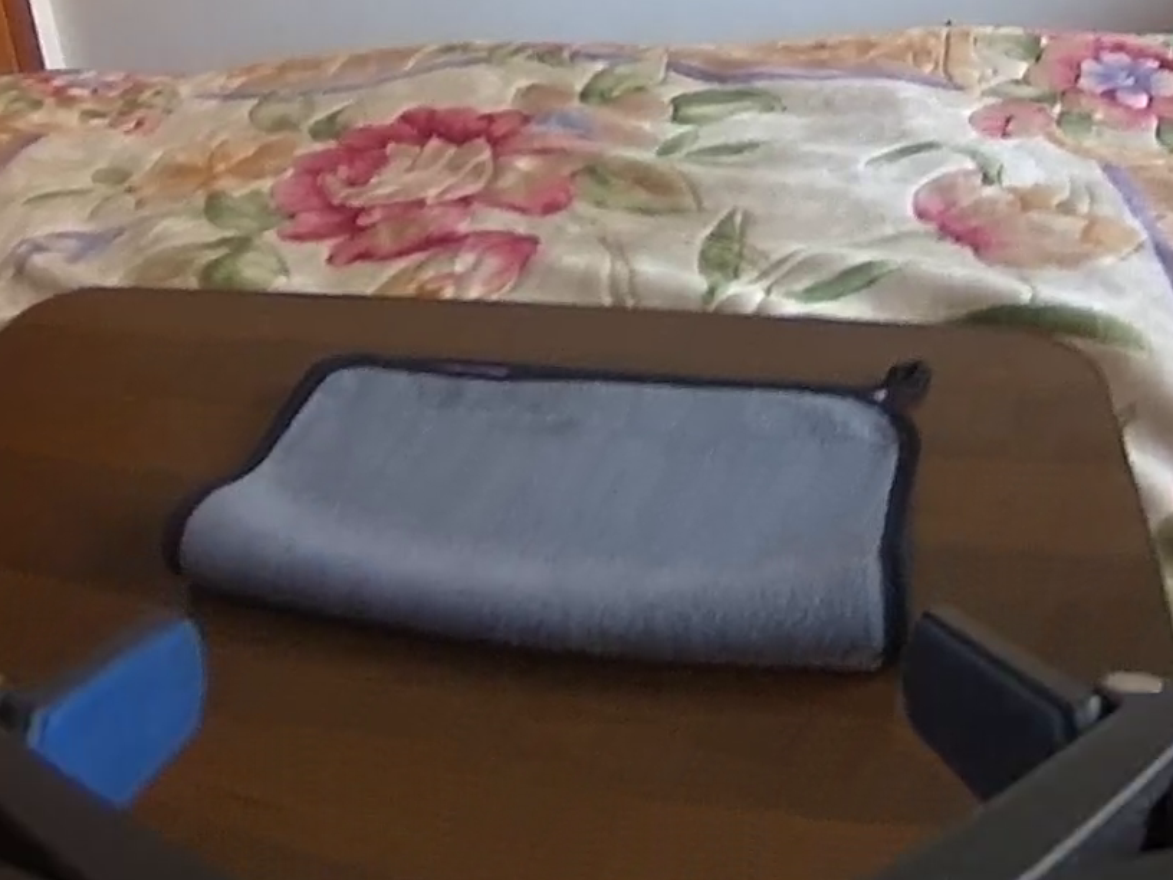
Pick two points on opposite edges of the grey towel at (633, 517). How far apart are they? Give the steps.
Actual size ≈ 28.4 cm
Edge pixels: (211, 492), (902, 533)
Size in the image = √((902 − 211)² + (533 − 492)²) = 692 px
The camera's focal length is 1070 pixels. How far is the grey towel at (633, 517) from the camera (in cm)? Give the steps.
Depth = focal length × actual size ÷ size in the image = 1070 × 28.4 ÷ 692 = 43.9 cm
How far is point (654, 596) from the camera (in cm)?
37.7
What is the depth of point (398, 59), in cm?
106.2
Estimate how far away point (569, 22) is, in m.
1.755
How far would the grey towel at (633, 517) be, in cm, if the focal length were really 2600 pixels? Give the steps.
Depth = focal length × actual size ÷ size in the image = 2600 × 28.4 ÷ 692 = 106.7 cm
